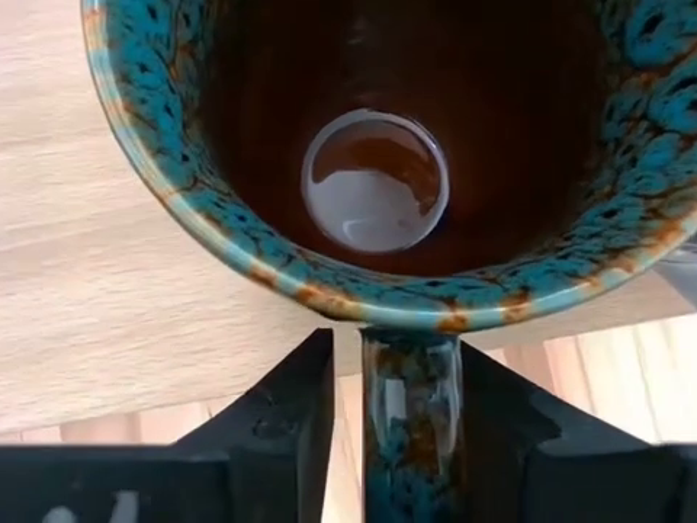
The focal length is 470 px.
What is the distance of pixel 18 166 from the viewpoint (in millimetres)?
173

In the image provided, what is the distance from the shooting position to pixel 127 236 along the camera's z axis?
0.563 ft

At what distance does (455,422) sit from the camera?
7.4cm

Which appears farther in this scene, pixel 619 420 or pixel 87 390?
pixel 619 420

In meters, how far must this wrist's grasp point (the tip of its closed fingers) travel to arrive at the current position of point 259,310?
0.074

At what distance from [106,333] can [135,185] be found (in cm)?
5.5

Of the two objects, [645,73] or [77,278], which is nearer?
[645,73]

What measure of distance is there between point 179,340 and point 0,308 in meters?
0.065

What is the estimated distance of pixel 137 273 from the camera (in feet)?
0.558

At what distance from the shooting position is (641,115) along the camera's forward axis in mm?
86

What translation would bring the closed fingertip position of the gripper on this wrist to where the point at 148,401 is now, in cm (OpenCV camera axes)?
(-7.9, 3.0, 5.5)

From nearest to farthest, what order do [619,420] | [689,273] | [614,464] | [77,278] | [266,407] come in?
[614,464] → [266,407] → [689,273] → [77,278] → [619,420]

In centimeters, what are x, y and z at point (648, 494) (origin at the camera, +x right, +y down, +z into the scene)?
(2.6, 2.0, 4.1)

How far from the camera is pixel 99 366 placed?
16.5cm

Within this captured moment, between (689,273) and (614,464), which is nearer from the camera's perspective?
(614,464)

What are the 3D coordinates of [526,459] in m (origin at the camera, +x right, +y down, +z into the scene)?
(0.023, 0.026, 0.061)

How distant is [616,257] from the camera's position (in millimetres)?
63

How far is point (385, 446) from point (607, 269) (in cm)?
4.1

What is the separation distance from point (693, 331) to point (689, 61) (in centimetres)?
31.7

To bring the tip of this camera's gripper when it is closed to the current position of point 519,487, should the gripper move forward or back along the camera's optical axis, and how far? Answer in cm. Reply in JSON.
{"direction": "back", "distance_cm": 4.6}

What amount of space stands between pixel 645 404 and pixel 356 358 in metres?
0.252

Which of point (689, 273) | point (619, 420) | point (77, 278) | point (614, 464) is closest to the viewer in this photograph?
point (614, 464)

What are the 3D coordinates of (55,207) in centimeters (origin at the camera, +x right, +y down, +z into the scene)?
(-10.9, -2.0, 17.2)

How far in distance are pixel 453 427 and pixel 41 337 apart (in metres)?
0.156

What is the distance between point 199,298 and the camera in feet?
0.558

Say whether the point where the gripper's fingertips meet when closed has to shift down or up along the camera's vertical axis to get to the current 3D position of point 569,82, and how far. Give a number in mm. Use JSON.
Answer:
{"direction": "up", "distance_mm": 60}

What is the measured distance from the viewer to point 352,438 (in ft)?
1.002
